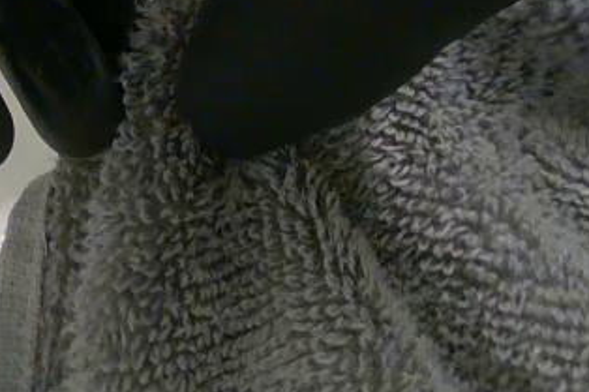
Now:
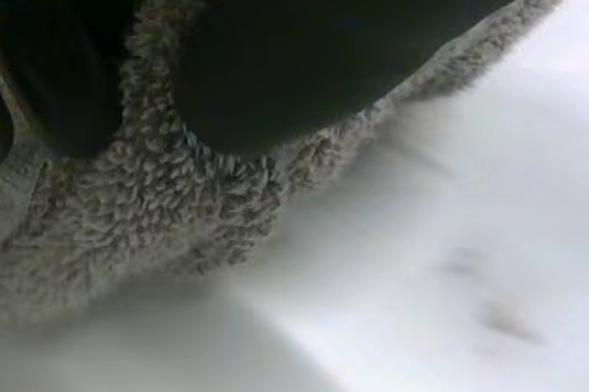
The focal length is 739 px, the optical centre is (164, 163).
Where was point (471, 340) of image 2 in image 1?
out of view
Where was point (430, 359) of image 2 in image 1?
out of view
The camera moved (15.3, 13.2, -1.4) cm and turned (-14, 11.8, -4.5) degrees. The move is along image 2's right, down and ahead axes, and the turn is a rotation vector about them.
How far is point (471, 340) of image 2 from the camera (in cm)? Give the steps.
In image 1: out of view, so can't triangulate
Depth by eye ≈ 18.8 cm
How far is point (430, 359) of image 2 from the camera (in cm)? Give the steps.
In image 1: out of view, so can't triangulate
Depth by eye ≈ 18.5 cm
